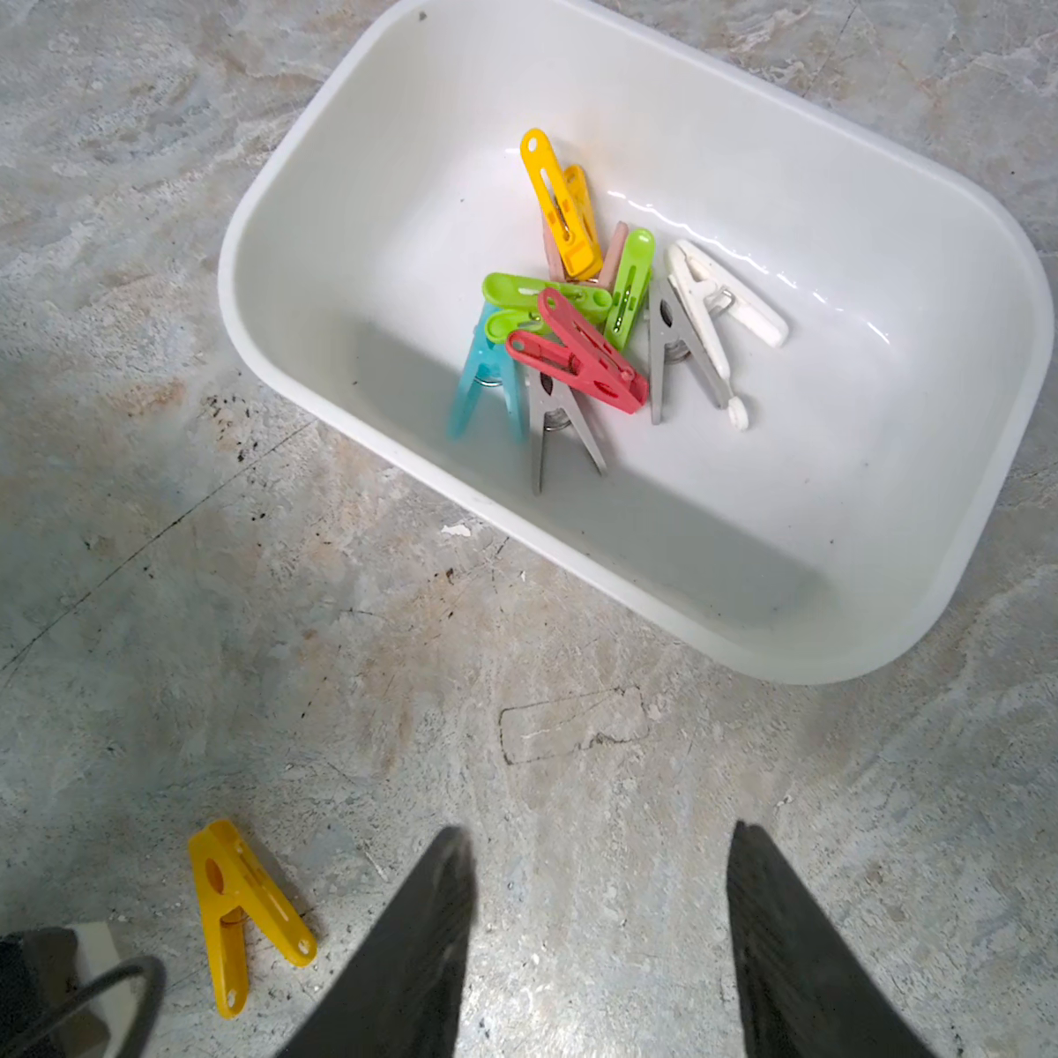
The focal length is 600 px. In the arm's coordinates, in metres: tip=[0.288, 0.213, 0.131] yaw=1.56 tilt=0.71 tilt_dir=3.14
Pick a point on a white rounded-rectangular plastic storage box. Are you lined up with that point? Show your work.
White rounded-rectangular plastic storage box: pixel (782, 513)
Where the gripper would land if lowered vertically: (591, 762)
Offset right in the image ≈ 0.074 m
Offset up in the image ≈ 0.087 m
Image right, in the arm's axes = (cos(yaw), sin(yaw)) = (cos(1.56), sin(1.56)) = (0.011, 1.000)
Image up, in the arm's axes = (-sin(yaw), cos(yaw)) = (-1.000, 0.011)
Move = offset right × image right + offset up × image up = 0.074 × (0.011, 1.000) + 0.087 × (-1.000, 0.011) = (-0.086, 0.075) m
New position = tip + move = (0.288, 0.213) + (-0.086, 0.075) = (0.202, 0.288) m
Distance to move = √((-0.086)² + 0.075²) = 0.114 m
Lined up (within 0.02 m)? 0.114 ≥ 0.02, so no
